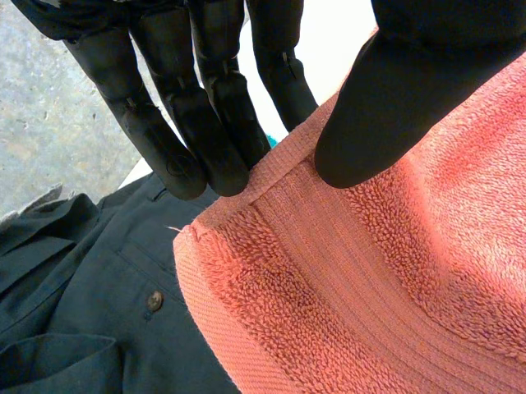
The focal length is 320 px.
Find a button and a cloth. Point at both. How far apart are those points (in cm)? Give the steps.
Button: at (154, 303), depth ≈ 24.0 cm
Cloth: at (95, 320), depth ≈ 23.9 cm
Offset in the image plane ≈ 4.5 cm
Depth offset = 24.0 − 23.9 = 0.1 cm
Straight-line distance = √(offset in the image plane² + depth offset²) = √(4.5² + 0.1²) = 4.5 cm
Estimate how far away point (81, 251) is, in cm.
27.9
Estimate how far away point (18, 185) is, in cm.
49.4
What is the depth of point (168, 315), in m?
0.231
